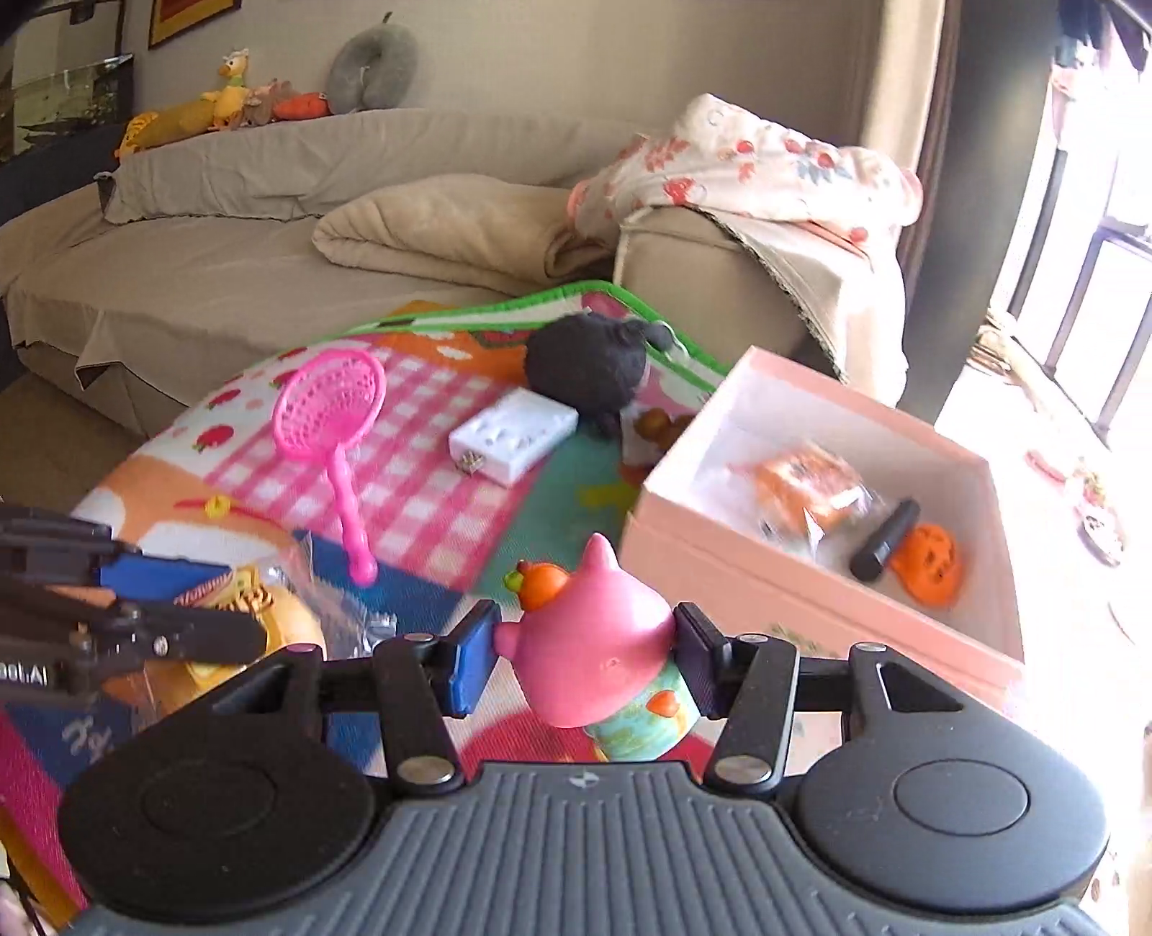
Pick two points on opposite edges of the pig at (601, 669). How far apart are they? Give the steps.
True size ≈ 4.1 cm
Edge pixels: (546, 722), (670, 606)
Size in pixels = sqrt((670 - 546)^2 + (722 - 606)^2) = 170 px
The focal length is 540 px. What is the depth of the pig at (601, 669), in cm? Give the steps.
Depth = focal length * true size / size in pixels = 540 * 4.1 / 170 = 13.0 cm
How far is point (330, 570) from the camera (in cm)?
24.9
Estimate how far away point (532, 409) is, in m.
0.352
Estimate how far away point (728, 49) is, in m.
0.879
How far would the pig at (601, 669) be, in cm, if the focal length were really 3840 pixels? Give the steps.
Depth = focal length * true size / size in pixels = 3840 * 4.1 / 170 = 92.6 cm
